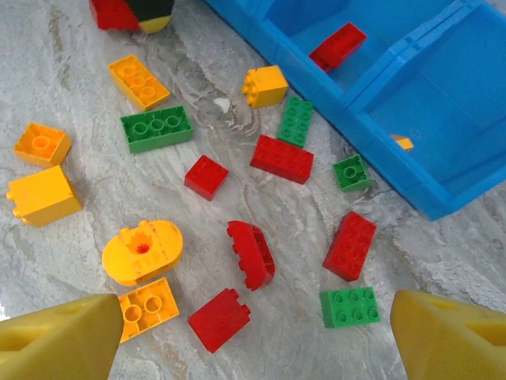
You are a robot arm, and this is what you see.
left shift needed to align gripper with the orange-yellow rounded lego near <143, 252>? Return a boolean.

true

How distant is the yellow lego near <134, 79> from the gripper fingertips? (in m) Digits only.

0.301

to reach the small green plastic brick near <345, 308> do the jaws go right? Return a boolean.

true

Relative to where the hand is now, is the red cube lego near <346, 255> left or right?

right

how far ahead of the gripper tips is the small green plastic brick near <345, 308> along its axis
(in m) Digits only.

0.137

depth from camera for the red cube lego near <346, 255>
(in m) Digits only.

0.301

Along the line the hand is pointing, how far ahead of the fingertips does the orange-yellow rounded lego near <143, 252> lie? (in m) Digits only.

0.134

